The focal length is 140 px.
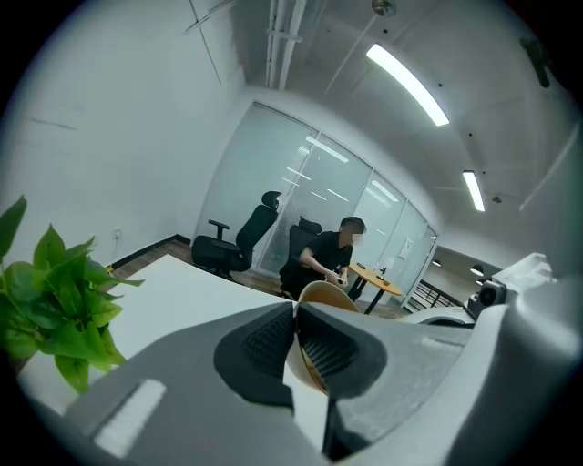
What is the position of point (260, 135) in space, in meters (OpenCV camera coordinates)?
(-0.445, -1.386, 1.648)

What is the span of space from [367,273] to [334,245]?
1.016 meters

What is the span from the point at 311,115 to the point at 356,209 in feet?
5.395

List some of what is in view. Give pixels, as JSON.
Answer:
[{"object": "green leafy plant", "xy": [55, 306]}]

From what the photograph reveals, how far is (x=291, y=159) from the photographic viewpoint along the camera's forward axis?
1.799 m

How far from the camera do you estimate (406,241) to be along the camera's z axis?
241.8 cm

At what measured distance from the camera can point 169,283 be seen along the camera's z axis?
0.276 metres

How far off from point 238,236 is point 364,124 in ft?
8.610

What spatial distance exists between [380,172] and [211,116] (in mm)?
2609

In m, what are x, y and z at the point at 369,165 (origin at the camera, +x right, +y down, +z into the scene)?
(1.263, -1.144, 1.960)

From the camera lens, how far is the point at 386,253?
2.386 m

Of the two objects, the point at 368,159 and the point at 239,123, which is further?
the point at 368,159

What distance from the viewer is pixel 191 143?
44.79 inches

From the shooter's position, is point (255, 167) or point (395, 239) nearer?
point (255, 167)

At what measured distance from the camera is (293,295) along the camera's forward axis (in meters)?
1.197

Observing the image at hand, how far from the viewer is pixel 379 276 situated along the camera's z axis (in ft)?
5.881

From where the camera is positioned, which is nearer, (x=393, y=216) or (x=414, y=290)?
(x=393, y=216)

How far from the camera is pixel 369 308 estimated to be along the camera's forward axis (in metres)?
1.801
